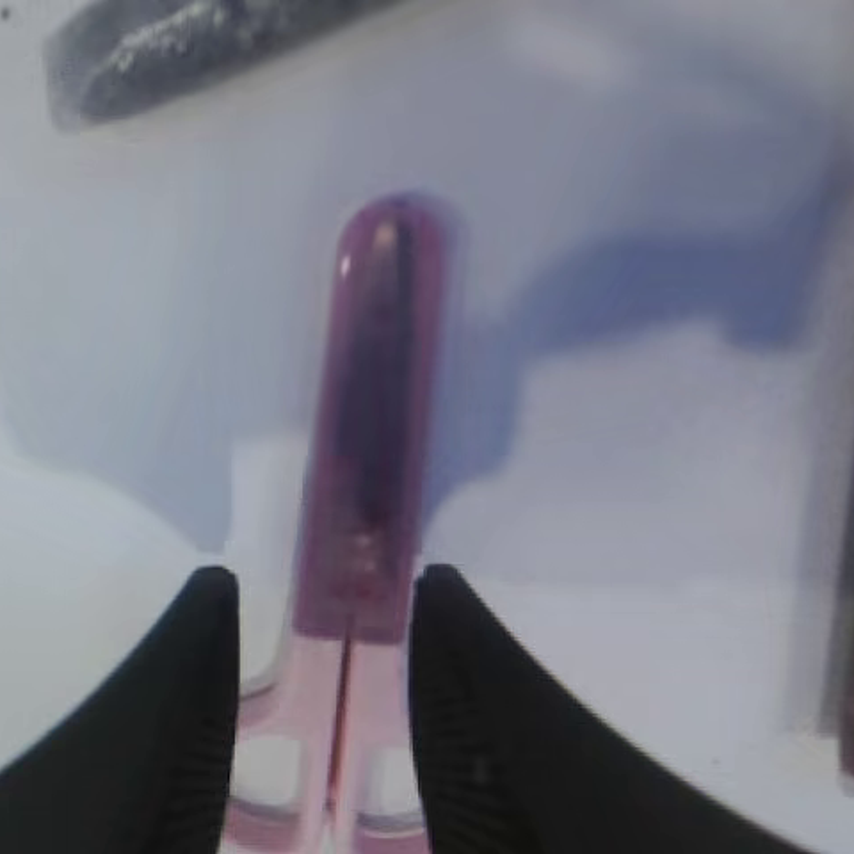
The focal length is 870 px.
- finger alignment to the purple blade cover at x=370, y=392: Right by 0.7 centimetres and up by 2.9 centimetres
